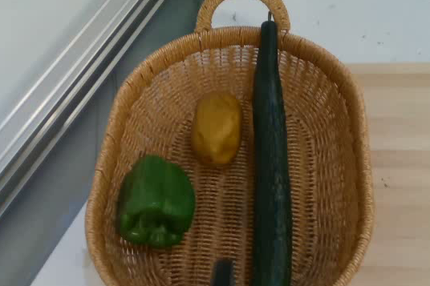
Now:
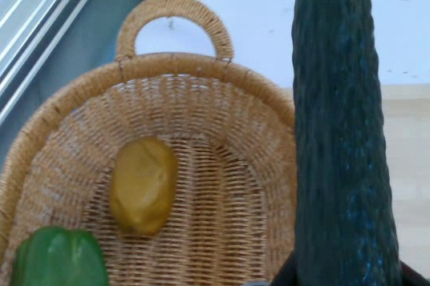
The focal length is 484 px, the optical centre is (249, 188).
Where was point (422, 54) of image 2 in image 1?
out of view
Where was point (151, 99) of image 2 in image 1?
[220, 67]
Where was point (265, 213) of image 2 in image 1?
[315, 155]
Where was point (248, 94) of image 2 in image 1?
[301, 59]
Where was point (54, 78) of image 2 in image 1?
[126, 69]
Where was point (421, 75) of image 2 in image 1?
out of view
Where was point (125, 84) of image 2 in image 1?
[201, 53]
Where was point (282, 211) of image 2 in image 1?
[329, 153]
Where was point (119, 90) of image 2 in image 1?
[196, 58]
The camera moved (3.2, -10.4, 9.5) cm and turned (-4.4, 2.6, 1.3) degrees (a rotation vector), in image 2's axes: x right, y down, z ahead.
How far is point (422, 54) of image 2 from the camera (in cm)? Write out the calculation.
Match in image 1: out of view, so can't triangulate
Depth: about 55.6 cm
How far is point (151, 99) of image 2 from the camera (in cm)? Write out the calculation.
Match in image 1: (220, 67)
Lens distortion: small
Corrected for the turn = (220, 67) rotated by (4.4, -2.6, -1.3) degrees = (194, 27)
Disparity in y = 27 - 99 = -72 px
Pixels from centre = 27 - 188 = -161 px
Depth = (focal length * move down - pixels from centre * move ahead) / disparity = (484 * (-10.4) - (-161) * 9.5) / (-72) = (-5033.6 - (-1529.5)) / (-72) = -3504.1 / (-72) = 48.7 cm
